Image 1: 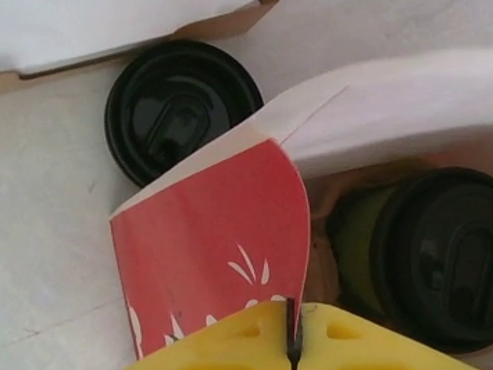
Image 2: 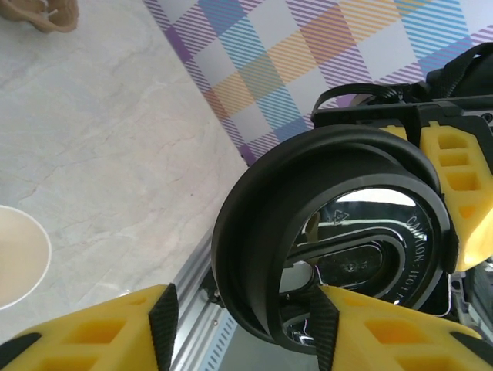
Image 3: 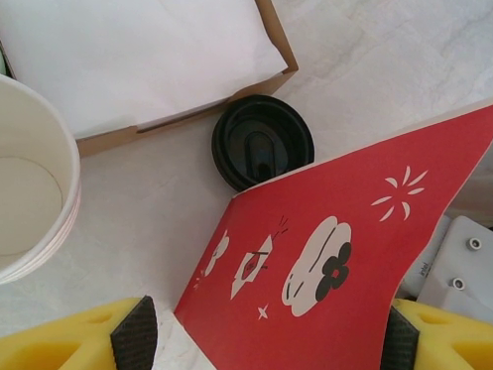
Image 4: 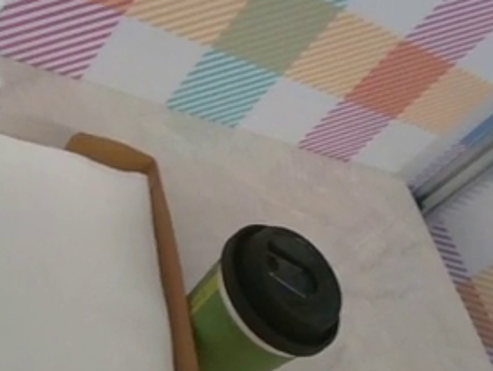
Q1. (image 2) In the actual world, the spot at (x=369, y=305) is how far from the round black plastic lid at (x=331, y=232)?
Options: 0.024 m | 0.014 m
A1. 0.024 m

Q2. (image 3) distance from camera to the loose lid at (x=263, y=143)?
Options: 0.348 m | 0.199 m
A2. 0.348 m

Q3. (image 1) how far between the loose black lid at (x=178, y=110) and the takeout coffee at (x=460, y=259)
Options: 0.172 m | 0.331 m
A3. 0.172 m

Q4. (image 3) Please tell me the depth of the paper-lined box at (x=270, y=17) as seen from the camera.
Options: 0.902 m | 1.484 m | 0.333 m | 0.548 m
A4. 0.333 m

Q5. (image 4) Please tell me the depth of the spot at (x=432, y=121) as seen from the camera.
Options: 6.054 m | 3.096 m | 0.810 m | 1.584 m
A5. 0.810 m

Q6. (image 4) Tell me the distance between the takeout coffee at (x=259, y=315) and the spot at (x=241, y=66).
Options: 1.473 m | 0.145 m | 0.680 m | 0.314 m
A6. 0.314 m

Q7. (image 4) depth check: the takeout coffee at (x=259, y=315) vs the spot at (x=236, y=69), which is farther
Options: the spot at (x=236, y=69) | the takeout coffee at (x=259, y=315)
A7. the spot at (x=236, y=69)

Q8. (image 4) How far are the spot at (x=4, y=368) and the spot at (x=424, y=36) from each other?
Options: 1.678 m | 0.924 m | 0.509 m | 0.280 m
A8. 0.509 m

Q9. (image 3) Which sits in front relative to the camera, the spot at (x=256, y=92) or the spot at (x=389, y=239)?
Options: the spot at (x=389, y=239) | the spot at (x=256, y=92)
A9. the spot at (x=389, y=239)

